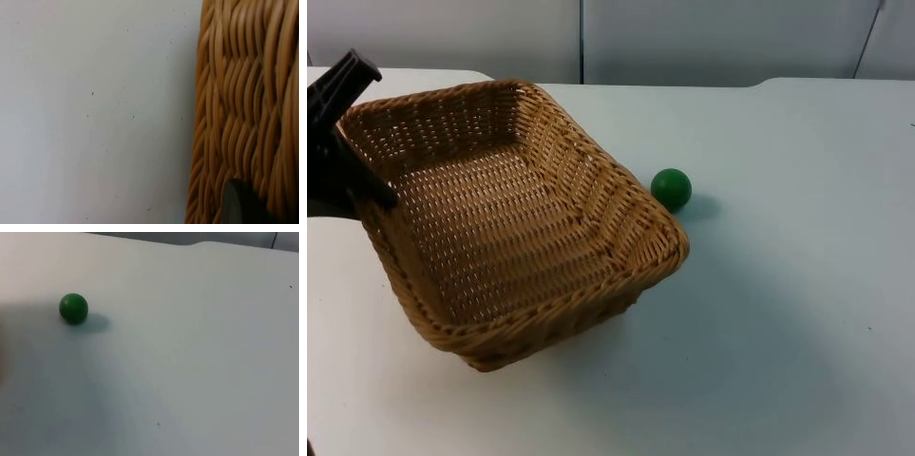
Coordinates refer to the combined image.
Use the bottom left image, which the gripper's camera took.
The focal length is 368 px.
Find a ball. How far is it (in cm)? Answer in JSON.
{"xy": [73, 308], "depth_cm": 53.6}
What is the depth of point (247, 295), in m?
0.61
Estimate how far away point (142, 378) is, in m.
0.50
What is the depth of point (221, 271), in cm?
64.6
